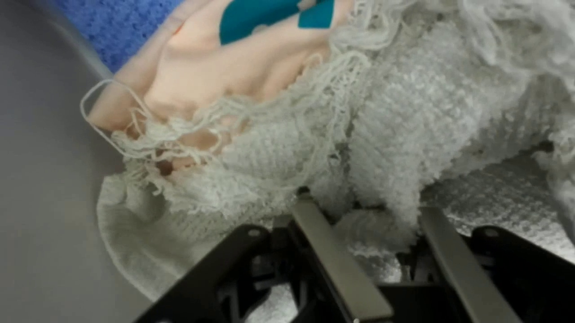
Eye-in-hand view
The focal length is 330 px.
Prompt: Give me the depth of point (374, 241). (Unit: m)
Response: 0.124

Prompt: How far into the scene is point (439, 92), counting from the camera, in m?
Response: 0.112

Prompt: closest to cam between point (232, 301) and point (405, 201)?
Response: point (232, 301)

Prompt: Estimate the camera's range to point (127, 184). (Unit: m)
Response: 0.174

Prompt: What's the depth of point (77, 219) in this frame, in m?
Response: 0.172

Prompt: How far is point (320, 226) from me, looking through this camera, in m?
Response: 0.114

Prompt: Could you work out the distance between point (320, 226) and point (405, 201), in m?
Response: 0.033

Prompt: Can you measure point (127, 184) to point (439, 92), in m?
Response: 0.154

